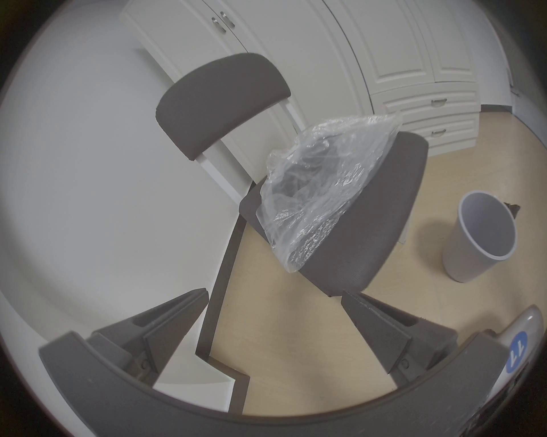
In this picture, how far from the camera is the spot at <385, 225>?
15.7 centimetres
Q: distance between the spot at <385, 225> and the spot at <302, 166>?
19.8 centimetres
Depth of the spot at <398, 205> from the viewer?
16.3 centimetres
